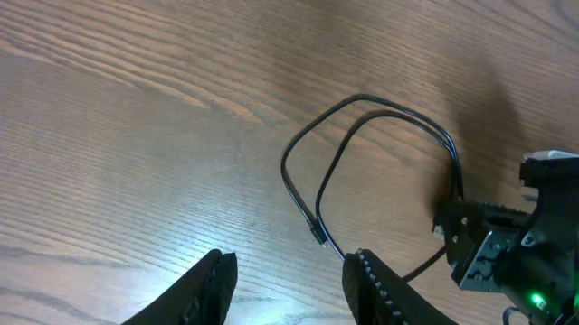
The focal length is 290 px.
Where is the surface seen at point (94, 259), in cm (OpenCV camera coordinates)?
(-20.7, 10.2, 30.6)

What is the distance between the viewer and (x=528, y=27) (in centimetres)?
34.9

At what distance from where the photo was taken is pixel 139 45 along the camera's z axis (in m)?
0.306

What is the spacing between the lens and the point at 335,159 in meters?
0.327

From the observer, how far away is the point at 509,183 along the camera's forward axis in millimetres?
351

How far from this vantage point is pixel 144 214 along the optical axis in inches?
12.19

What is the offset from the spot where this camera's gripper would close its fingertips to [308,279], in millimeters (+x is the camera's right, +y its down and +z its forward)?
(20, 97, 234)

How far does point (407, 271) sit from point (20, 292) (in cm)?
41.6

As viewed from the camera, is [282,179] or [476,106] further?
[476,106]

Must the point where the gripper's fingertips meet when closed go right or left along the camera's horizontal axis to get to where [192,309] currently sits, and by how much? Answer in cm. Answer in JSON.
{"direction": "left", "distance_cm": 2.1}

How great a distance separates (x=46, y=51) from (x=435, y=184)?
442mm

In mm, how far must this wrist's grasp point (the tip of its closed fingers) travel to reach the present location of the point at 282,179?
229

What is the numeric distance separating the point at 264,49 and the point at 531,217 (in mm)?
286

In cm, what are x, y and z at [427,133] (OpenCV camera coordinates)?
(15.7, -3.4, 33.9)

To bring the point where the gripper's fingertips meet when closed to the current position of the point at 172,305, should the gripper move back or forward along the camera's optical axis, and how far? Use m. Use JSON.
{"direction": "back", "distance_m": 0.034}

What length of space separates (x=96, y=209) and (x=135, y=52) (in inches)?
6.68

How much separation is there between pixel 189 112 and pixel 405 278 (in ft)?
1.005

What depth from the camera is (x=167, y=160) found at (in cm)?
31.1

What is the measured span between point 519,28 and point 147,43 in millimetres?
428

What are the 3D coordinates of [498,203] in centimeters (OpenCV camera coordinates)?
(24.9, 4.9, 35.0)

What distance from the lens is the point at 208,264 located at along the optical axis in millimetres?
81

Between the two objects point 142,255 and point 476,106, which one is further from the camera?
point 476,106

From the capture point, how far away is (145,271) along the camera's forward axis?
0.311 metres

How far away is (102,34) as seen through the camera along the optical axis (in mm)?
302
